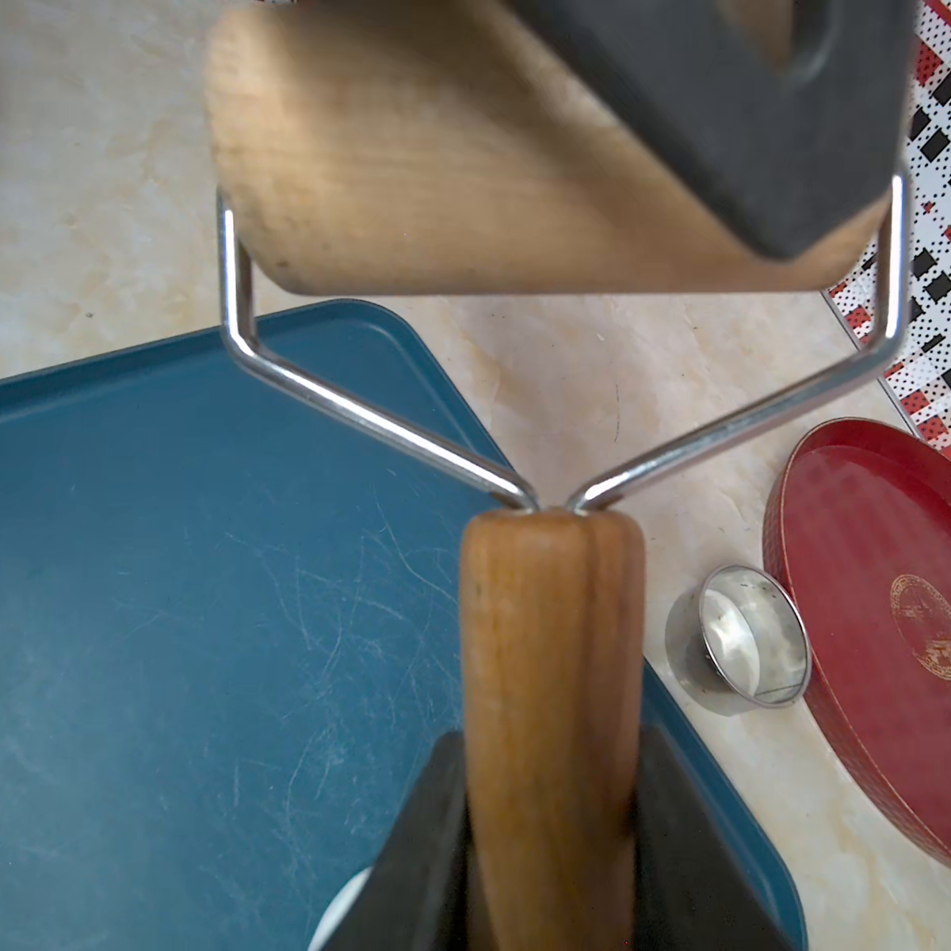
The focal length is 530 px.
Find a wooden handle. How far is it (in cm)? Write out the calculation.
Position in the image: (552, 569)
Opposite edges: (465, 731), (638, 731)
Span in pixels = 638 - 465 = 173 px
Physical span: about 2.5 cm
Distance = focal length * physical span / span in pixels = 530 * 2.5 / 173 = 7.7 cm
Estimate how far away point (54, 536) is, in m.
0.205
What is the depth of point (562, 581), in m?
0.070
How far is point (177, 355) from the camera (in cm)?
25.7
